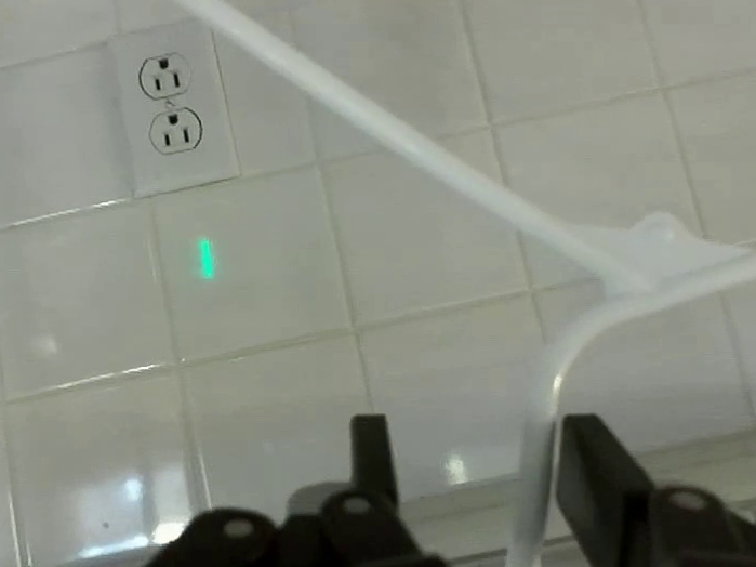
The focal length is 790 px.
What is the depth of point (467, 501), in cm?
50.9
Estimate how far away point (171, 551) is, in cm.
11.3
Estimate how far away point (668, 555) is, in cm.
10.9
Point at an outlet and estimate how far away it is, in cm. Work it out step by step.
Pixel: (172, 105)
Edges: (123, 116), (223, 95)
Span in the image = √((223 − 123)² + (116 − 95)²) = 102 px
Physical span ≈ 7.1 cm
Distance = focal length × physical span / span in the image = 790 × 7.1 / 102 = 55.0 cm
